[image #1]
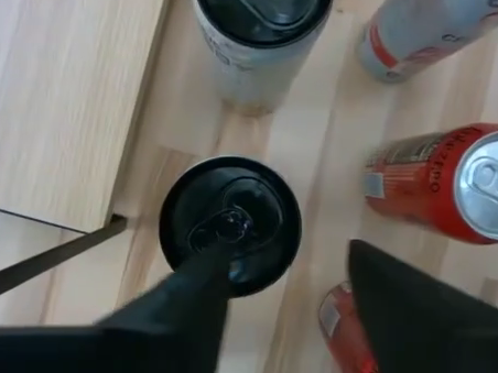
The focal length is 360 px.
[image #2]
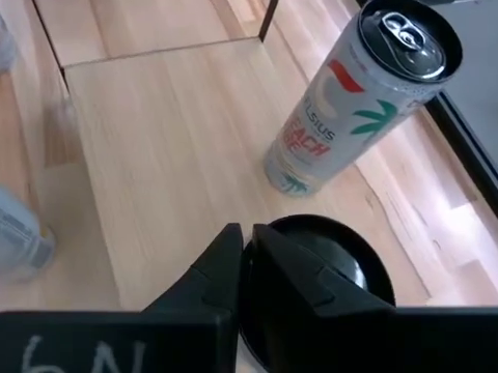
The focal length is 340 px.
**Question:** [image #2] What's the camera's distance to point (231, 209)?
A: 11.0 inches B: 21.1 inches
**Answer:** A

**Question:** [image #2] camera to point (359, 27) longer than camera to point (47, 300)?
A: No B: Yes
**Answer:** A

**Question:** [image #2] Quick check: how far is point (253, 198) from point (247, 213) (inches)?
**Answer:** 0.6 inches.

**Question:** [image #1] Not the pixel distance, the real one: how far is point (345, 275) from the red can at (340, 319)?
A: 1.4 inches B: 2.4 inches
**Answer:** B

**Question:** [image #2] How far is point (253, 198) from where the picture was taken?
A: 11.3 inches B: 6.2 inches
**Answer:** A

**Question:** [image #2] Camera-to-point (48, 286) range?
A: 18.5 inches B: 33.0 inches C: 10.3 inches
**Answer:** C

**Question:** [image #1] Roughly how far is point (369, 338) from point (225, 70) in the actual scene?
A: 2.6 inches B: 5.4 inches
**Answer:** B

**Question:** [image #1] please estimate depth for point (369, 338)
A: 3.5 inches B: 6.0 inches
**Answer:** A

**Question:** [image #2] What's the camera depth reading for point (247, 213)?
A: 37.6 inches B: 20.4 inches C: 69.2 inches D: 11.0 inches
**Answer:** D

